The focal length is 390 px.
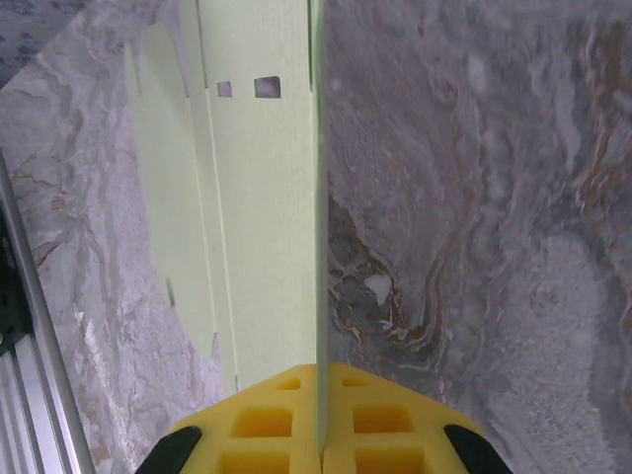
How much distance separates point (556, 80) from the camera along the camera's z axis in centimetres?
27.2

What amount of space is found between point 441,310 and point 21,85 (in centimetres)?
59.7

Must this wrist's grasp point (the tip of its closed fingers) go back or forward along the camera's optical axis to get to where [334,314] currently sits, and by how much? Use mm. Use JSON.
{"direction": "forward", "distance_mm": 195}

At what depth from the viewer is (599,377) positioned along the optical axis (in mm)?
224

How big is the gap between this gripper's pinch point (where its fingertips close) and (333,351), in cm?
19.3

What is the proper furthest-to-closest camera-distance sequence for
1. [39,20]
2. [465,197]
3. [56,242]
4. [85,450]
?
[39,20] → [56,242] → [85,450] → [465,197]

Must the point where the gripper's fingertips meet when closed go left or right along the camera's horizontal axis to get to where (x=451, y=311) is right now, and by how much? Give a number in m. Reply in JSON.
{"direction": "right", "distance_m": 0.090}

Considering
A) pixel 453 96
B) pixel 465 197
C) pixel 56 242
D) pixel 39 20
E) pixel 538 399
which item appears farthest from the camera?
pixel 39 20

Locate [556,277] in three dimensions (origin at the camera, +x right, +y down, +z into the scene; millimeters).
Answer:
(152, 26, 243)

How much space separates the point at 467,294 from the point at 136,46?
0.44 meters

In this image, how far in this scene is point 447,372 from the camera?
0.828 feet

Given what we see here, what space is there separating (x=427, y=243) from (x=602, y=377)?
129 millimetres

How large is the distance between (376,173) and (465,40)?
0.13m

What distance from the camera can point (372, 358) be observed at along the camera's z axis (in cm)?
27.1

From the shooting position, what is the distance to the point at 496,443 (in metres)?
0.23

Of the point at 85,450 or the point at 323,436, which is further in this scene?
the point at 85,450

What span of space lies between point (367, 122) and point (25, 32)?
21.51 inches

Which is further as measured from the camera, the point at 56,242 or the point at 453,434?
the point at 56,242

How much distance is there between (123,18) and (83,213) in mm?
249

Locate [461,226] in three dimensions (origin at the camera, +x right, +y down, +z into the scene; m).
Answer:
(0.102, -0.008, 0.271)

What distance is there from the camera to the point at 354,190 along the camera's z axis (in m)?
0.31

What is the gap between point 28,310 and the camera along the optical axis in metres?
0.40

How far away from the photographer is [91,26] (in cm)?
48.5

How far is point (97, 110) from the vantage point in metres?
0.44

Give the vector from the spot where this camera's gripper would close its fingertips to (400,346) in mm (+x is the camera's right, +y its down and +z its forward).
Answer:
(56, 40, 173)

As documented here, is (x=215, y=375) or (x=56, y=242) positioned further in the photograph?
(x=56, y=242)

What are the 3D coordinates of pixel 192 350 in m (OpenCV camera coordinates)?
(-0.105, 0.095, 0.322)
